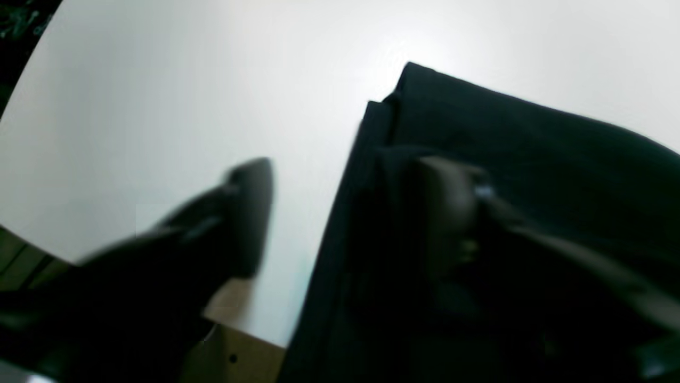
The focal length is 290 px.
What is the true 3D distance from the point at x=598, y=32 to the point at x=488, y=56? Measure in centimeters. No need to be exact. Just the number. 9
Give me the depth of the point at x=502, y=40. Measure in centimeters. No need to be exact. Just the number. 21
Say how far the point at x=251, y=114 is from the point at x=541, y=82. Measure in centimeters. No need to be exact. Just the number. 21
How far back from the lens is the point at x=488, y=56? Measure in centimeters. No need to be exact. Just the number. 21
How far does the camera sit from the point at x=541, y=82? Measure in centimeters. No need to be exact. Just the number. 21
